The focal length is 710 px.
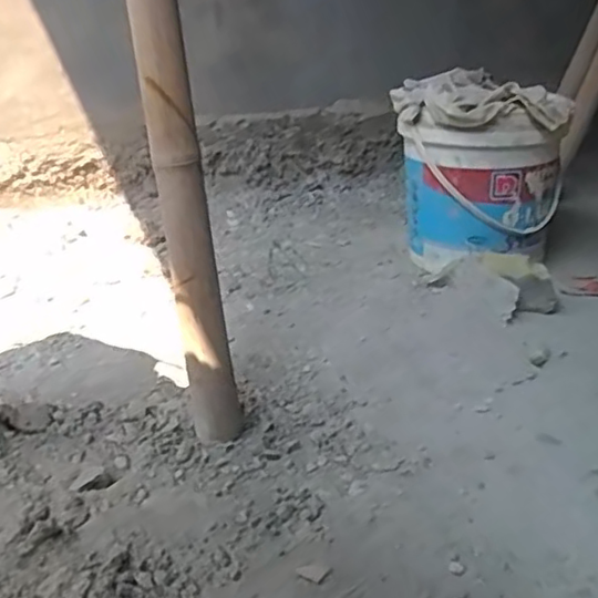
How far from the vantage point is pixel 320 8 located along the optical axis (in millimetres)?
1720

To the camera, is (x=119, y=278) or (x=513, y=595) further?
(x=119, y=278)

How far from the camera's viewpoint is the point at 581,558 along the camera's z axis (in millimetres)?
664

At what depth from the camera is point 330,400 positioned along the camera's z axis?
95.2cm

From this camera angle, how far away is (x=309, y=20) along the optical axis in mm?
1718

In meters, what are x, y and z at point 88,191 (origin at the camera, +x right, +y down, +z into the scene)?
(-0.483, -0.251, 1.658)

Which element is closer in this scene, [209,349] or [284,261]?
[209,349]

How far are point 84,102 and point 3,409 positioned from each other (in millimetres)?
864

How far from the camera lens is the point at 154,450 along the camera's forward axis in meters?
0.852

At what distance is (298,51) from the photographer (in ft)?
5.610

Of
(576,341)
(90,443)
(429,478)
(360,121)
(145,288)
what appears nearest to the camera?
(429,478)

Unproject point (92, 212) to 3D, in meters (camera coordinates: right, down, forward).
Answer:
(-0.470, -0.201, 1.648)

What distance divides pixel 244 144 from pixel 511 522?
1.209 metres

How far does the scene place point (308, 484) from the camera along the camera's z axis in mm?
793

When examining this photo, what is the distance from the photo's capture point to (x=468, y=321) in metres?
1.149

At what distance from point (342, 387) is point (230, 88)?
93.6 cm

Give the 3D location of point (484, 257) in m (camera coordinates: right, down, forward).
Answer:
(0.315, -0.071, 1.179)

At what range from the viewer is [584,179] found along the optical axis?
187.6 centimetres

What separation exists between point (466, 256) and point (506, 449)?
46.4 centimetres

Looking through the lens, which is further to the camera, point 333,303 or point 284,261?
point 284,261

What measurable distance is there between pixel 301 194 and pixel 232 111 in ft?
0.860

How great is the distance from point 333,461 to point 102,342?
486 millimetres

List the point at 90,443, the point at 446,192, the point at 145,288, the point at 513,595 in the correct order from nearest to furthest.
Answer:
the point at 513,595 → the point at 90,443 → the point at 446,192 → the point at 145,288
